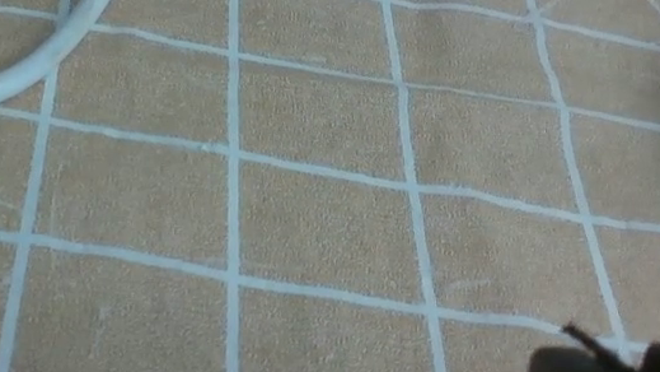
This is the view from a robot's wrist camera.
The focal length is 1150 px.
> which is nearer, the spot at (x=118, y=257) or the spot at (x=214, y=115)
spot at (x=118, y=257)
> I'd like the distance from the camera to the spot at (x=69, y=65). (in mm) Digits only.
274
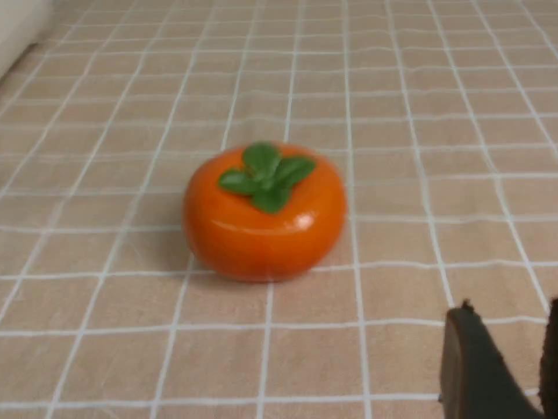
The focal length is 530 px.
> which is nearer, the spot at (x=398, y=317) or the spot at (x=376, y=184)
spot at (x=398, y=317)
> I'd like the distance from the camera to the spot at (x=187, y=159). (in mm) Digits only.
399
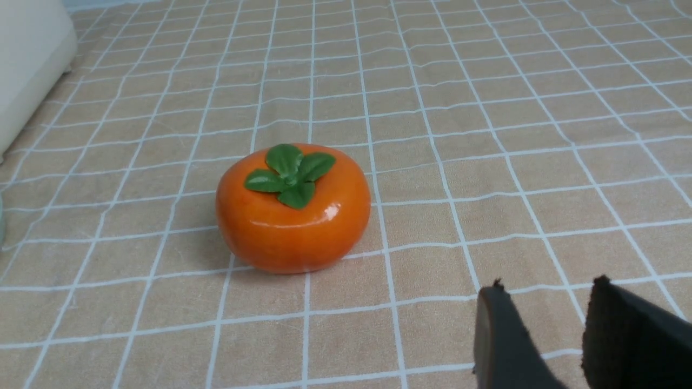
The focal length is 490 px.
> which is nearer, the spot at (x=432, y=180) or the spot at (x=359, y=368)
spot at (x=359, y=368)
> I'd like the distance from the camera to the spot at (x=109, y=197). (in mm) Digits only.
369
